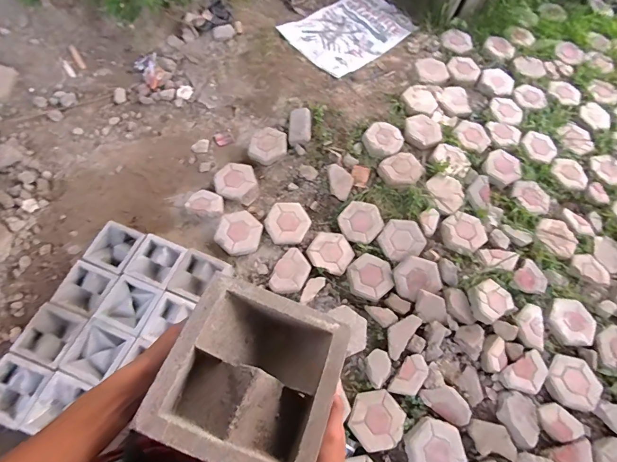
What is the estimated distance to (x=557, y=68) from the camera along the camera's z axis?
222.0 centimetres

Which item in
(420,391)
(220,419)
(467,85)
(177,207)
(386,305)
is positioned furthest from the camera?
(467,85)

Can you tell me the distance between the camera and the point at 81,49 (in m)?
2.111

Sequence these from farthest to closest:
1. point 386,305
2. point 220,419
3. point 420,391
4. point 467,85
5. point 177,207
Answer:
point 467,85 → point 177,207 → point 386,305 → point 420,391 → point 220,419

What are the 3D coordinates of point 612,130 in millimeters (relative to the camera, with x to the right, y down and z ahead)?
(1785, -592, 2036)

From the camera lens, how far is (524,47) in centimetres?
229.2

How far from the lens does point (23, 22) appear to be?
192.7 cm

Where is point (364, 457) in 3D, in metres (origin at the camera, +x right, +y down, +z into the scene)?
(0.206, 0.840, 1.284)

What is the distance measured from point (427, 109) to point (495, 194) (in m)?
0.613

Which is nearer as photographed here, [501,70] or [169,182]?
[169,182]

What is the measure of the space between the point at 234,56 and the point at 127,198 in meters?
1.098

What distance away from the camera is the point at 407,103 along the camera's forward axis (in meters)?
1.990

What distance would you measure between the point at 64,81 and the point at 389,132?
186.6 centimetres

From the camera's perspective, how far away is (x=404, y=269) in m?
1.576

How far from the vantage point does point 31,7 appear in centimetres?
195.0

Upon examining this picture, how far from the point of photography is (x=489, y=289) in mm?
1547

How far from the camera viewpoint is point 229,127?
1.955 meters

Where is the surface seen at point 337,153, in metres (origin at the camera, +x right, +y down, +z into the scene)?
(0.152, -0.410, 1.842)

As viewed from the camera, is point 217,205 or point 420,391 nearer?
point 420,391

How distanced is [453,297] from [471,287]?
0.119 m

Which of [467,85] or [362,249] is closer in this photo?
[362,249]

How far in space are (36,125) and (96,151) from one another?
0.328 m

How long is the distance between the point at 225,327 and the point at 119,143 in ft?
5.879
